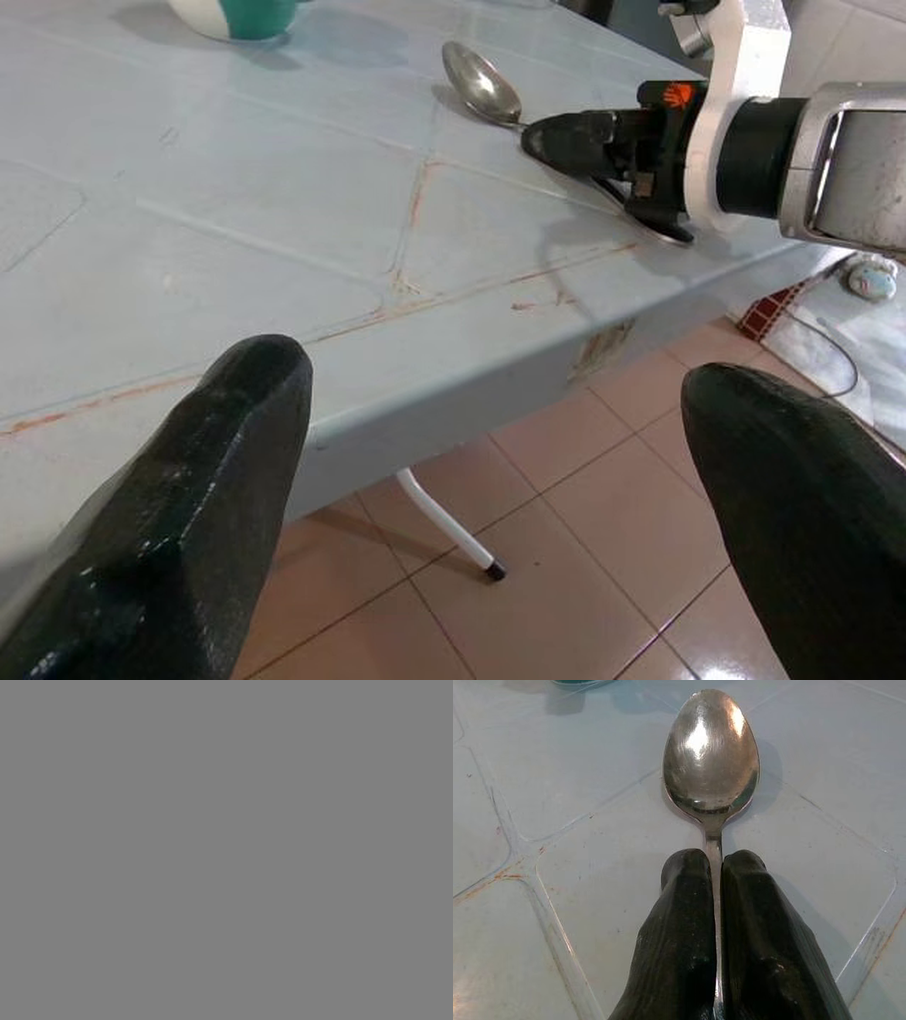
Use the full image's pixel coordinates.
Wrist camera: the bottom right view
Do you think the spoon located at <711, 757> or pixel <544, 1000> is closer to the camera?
pixel <544, 1000>
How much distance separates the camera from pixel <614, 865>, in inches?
4.6 inches
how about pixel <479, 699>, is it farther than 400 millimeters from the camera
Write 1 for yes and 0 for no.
0
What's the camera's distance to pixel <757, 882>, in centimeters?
7.3 centimeters
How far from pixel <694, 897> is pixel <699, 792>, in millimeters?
63 millimeters
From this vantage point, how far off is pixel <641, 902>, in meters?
0.106 meters
